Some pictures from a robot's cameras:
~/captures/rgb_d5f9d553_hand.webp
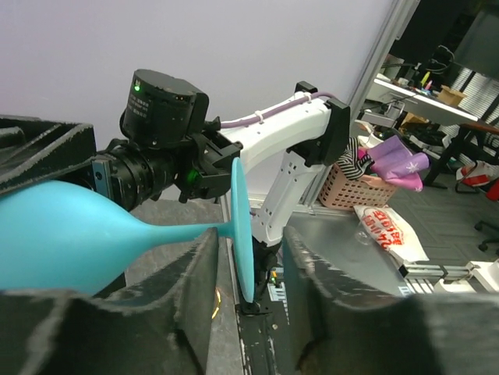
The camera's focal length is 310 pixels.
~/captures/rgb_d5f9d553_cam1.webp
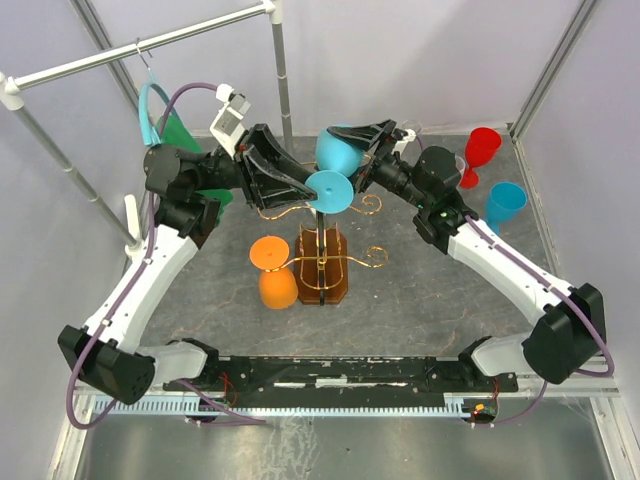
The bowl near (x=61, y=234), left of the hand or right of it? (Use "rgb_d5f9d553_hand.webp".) Left.
